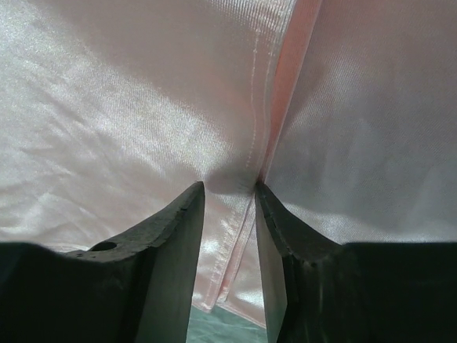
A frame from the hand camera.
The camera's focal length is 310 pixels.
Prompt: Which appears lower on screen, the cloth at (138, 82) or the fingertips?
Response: the fingertips

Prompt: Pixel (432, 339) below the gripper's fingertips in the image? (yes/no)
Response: yes

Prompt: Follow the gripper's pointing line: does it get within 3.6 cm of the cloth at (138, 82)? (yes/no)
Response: no

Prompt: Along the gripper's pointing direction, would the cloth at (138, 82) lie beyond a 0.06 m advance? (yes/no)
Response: no

